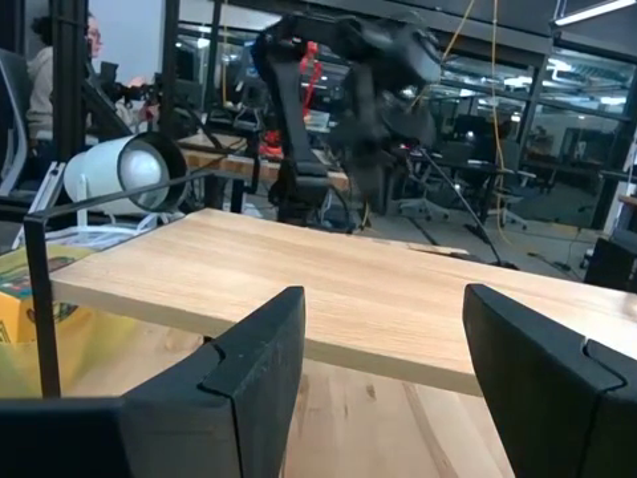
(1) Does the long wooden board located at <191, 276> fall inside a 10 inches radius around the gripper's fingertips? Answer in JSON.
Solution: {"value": true}
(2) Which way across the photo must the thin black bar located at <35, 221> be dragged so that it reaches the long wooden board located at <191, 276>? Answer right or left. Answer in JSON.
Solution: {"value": "right"}
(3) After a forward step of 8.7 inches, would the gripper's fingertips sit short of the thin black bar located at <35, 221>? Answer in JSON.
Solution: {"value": false}
